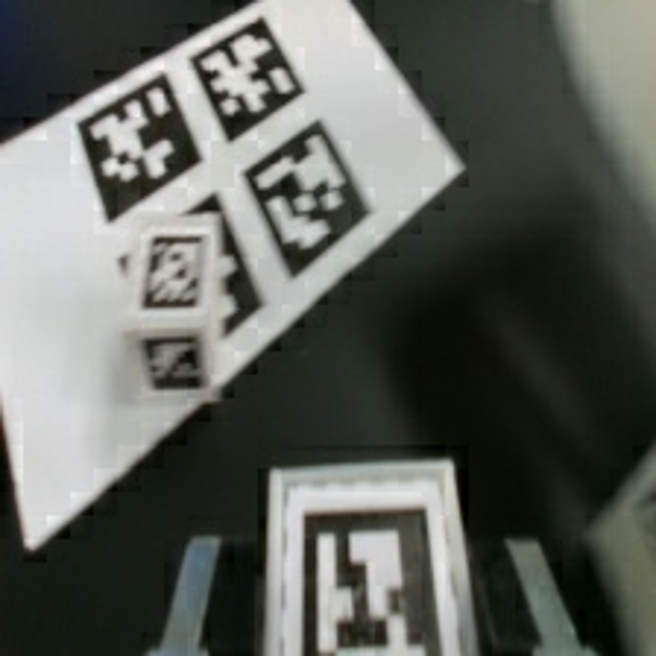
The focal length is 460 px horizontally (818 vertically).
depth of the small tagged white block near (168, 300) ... 0.166 metres
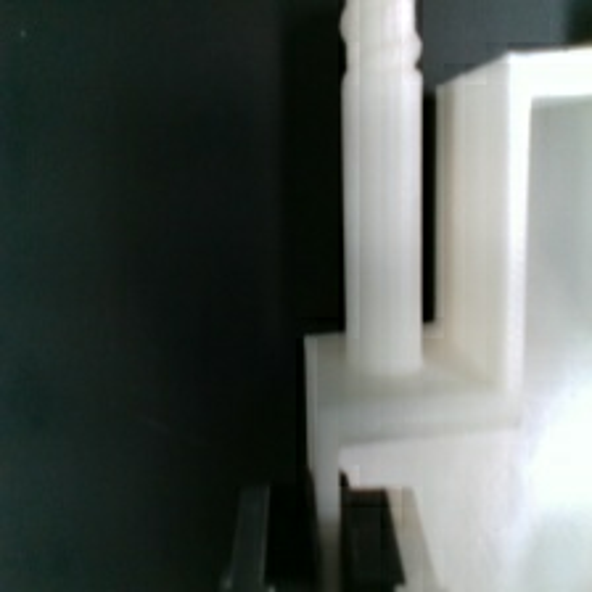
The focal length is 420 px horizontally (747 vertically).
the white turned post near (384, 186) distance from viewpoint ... 0.070 metres
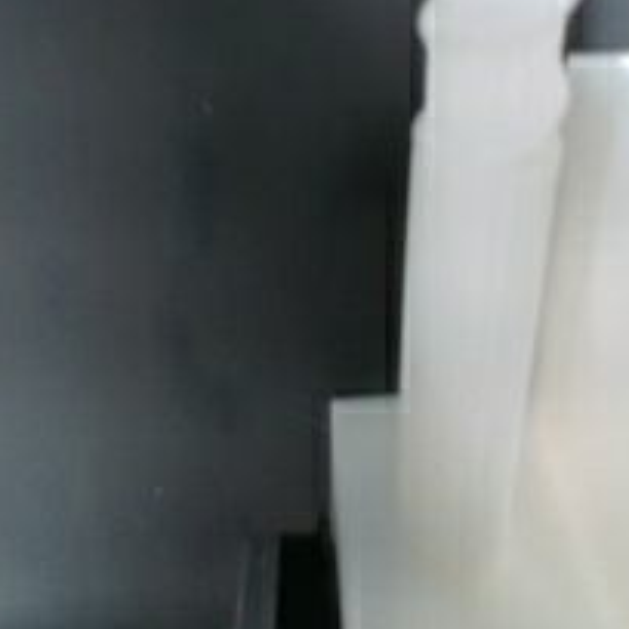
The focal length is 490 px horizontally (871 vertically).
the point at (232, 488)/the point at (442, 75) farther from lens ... The point at (232, 488)
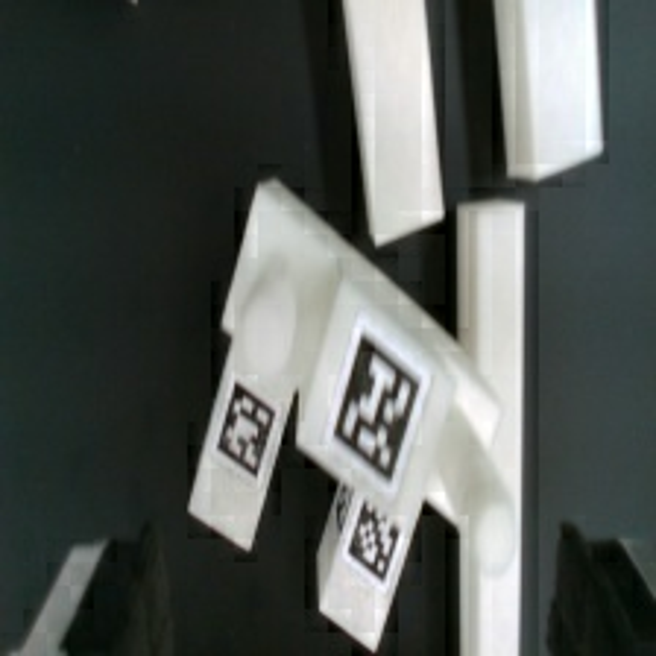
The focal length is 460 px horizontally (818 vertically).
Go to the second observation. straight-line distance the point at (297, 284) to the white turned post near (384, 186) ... 0.031 metres
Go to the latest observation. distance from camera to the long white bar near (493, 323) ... 0.210 metres
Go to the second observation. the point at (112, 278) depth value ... 0.091 metres
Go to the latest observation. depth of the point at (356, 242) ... 0.232 metres
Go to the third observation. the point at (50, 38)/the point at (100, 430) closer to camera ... The point at (50, 38)
